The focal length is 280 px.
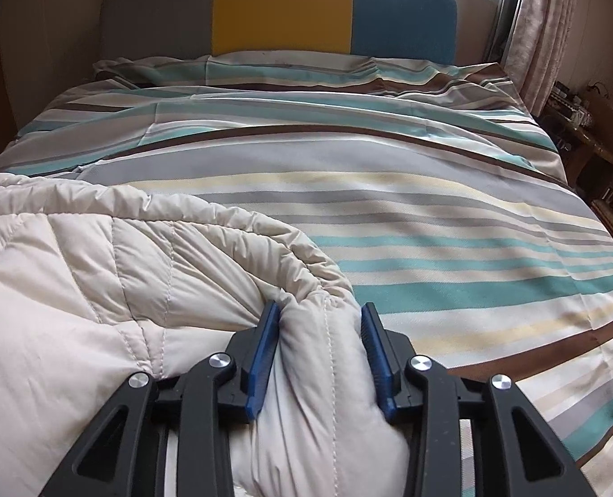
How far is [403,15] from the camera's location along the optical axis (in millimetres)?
544

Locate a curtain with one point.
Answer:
[542, 26]

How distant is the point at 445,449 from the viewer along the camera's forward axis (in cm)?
4.3

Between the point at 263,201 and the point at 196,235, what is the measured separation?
5.3 cm

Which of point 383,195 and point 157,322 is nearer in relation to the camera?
point 157,322

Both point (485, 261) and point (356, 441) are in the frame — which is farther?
point (485, 261)

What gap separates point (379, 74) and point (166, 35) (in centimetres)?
57.4

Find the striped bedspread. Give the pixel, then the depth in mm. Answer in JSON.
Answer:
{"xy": [407, 196], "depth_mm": 180}

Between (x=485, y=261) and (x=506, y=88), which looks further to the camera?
(x=506, y=88)

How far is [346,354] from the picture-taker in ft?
0.306

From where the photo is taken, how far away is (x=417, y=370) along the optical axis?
0.071m

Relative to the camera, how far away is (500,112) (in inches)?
19.22

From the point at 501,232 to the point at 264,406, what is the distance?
0.192 metres

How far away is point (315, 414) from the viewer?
78mm

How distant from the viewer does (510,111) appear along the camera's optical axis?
486 millimetres

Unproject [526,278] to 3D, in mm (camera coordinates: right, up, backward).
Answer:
(151, -22, -146)

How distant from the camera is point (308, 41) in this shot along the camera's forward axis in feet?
1.885

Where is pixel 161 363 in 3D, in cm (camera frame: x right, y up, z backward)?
(-6.1, -4.8, -9.7)
